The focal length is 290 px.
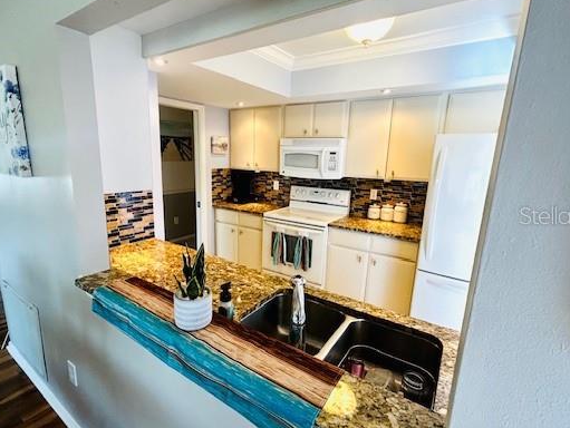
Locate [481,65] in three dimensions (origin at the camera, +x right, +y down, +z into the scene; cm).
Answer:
(137, -105, 215)

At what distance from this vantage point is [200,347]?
869 mm

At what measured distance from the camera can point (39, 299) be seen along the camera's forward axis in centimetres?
161

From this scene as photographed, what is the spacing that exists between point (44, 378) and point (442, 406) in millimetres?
2321

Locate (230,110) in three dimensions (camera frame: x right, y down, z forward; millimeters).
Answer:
(-717, -1330, 3702)

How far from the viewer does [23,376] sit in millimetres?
1951

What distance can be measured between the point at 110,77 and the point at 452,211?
244 cm

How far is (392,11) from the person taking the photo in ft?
4.07

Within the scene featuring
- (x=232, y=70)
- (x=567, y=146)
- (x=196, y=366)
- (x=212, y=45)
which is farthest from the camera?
(x=232, y=70)

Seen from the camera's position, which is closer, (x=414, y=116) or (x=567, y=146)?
(x=567, y=146)

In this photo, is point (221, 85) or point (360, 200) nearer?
point (221, 85)

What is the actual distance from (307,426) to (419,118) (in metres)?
2.71

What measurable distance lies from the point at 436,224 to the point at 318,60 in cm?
172

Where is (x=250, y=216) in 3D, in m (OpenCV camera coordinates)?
(-0.43, 0.03, 3.51)

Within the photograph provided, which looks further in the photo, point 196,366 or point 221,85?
point 221,85

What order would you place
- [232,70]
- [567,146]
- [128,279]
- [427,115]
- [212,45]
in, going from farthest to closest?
[427,115] > [232,70] > [212,45] > [128,279] > [567,146]

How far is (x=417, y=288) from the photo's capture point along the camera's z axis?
2456 mm

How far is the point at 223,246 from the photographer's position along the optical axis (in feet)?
12.4

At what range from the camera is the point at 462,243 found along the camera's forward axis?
221cm

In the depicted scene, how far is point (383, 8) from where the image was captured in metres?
1.21

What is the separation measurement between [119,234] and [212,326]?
4.10ft

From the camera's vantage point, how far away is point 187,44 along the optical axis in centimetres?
158

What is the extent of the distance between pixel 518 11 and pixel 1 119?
2.96m
